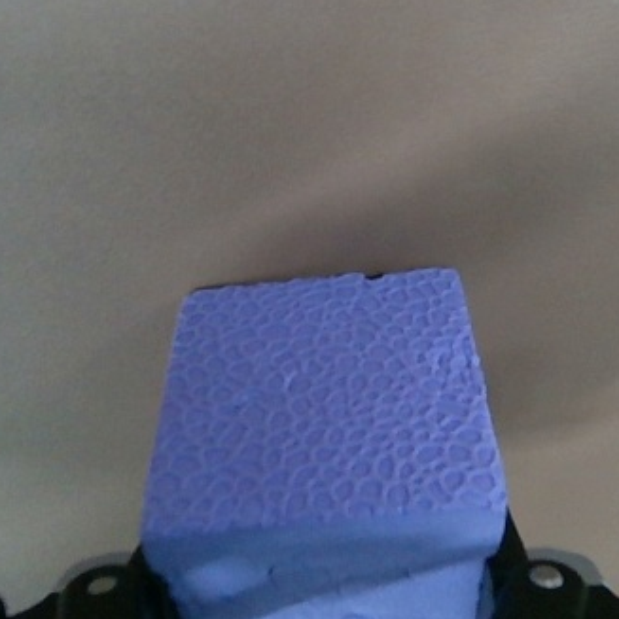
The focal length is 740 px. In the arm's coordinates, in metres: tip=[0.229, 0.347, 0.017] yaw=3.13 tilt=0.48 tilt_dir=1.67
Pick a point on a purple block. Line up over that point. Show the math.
Purple block: at (324, 415)
Going straight down, the gripper lands at: (340, 504)
Gap right in the picture ≈ 0.000 m
Gap up in the picture ≈ 0.043 m
Picture right, in the arm's axes = (cos(yaw), sin(yaw)) = (cos(3.13), sin(3.13)) = (-1.000, 0.012)
Picture up, in the arm's axes = (-sin(yaw), cos(yaw)) = (-0.012, -1.000)
Move = gap right × picture right + gap up × picture up = 0.000 × (-1.000, 0.012) + 0.043 × (-0.012, -1.000) = (-0.001, -0.043) m
Target = tip + move = (0.229, 0.347) + (-0.001, -0.043) = (0.228, 0.304) m
Distance to move = √((-0.001)² + (-0.043)²) = 0.043 m
Lined up already (within 0.02 m)? 0.043 ≥ 0.02, so no
